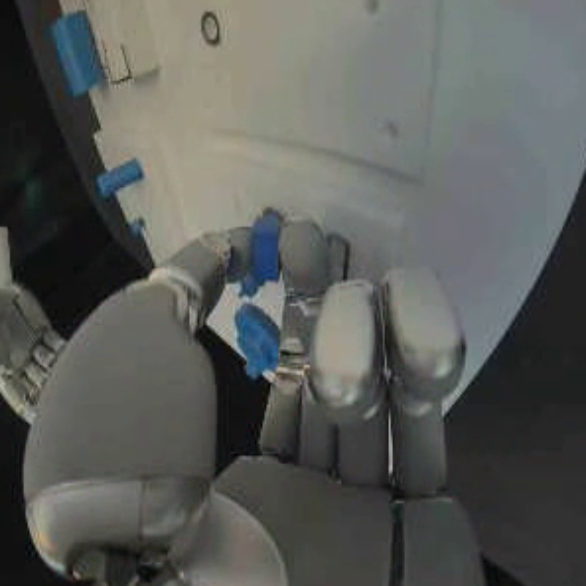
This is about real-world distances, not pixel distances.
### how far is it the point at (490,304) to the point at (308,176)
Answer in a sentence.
The distance separating the point at (490,304) and the point at (308,176) is roughly 8.6 centimeters.

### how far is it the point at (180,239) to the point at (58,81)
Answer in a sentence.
The distance separating the point at (180,239) and the point at (58,81) is roughly 37.5 centimeters.

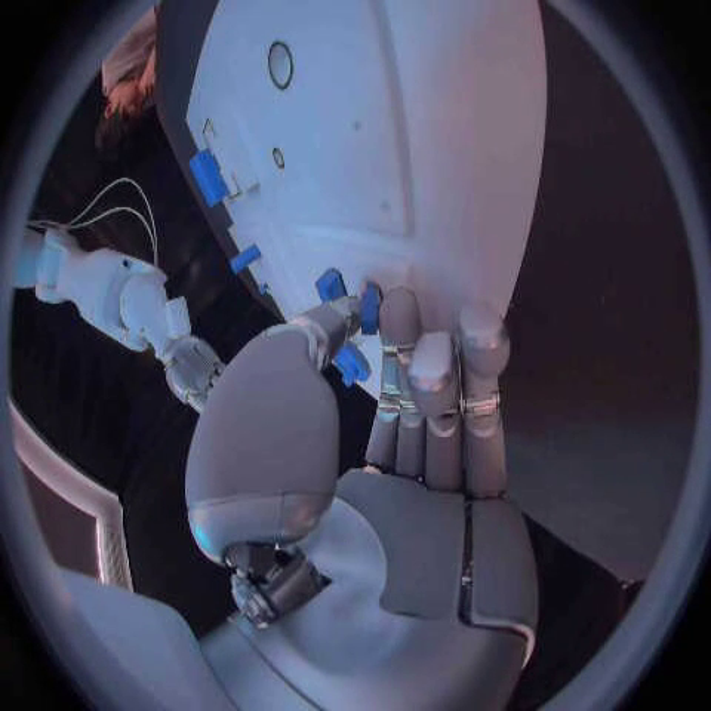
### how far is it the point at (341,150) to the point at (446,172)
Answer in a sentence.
The distance separating the point at (341,150) and the point at (446,172) is roughly 5.2 centimeters.

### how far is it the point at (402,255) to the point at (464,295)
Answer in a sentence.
The distance separating the point at (402,255) and the point at (464,295) is roughly 3.8 centimeters.

